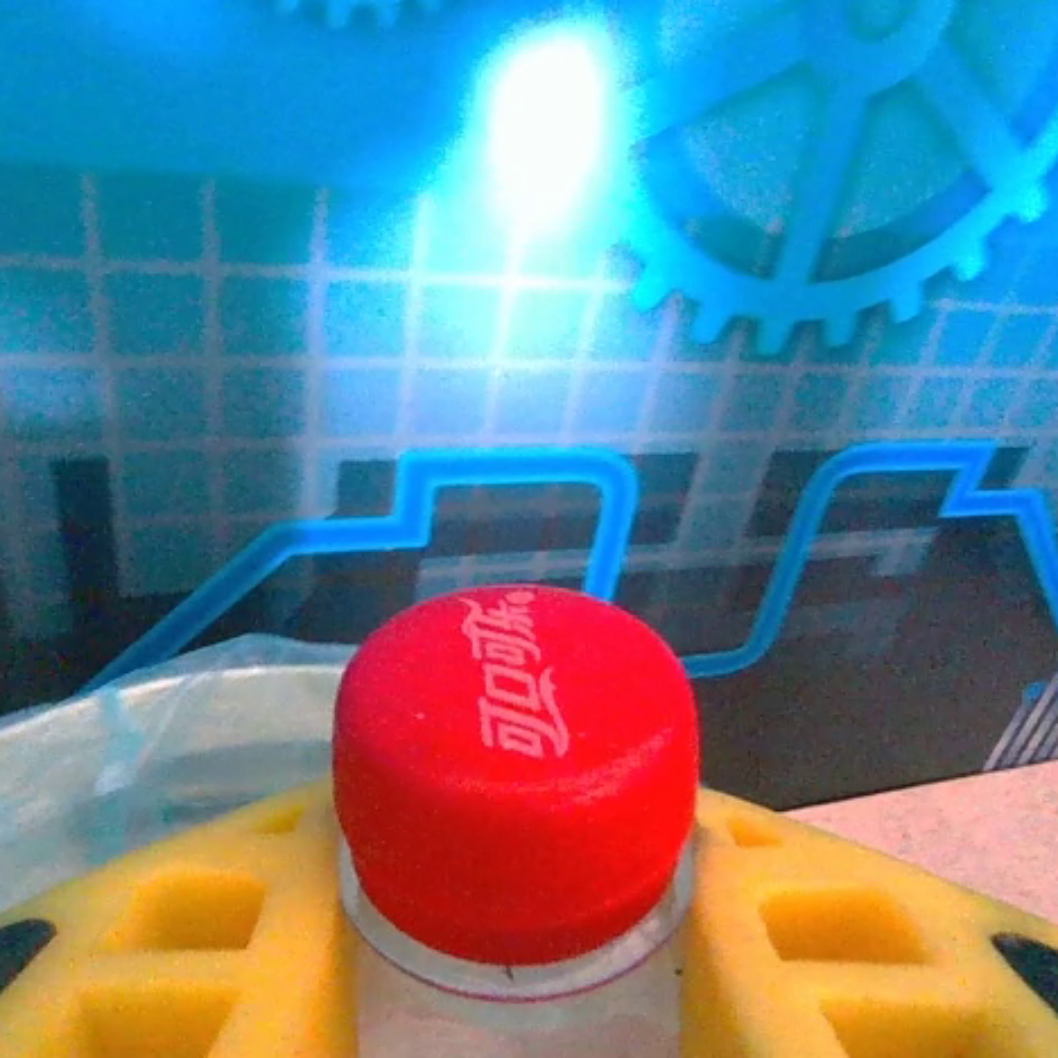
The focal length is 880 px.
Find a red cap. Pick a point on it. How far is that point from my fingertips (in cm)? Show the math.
Where the fingertips would meet: pixel (515, 837), depth ~ 9.3 cm
Red cap: pixel (516, 735), depth ~ 6.2 cm
Ahead = object depth - fingertip depth = 6.2 - 9.3 = -3.1 cm
Right of the fingertips ~ 0.0 cm
Down from the fingertips ~ -1.9 cm
Straight-line distance = sqrt(ahead**2 + right**2 + down**2) = sqrt((-3.1)**2 + 0.0**2 + (-1.9)**2) = 3.6 cm
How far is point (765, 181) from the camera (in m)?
0.358
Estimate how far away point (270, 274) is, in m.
0.317
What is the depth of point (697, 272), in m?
0.371
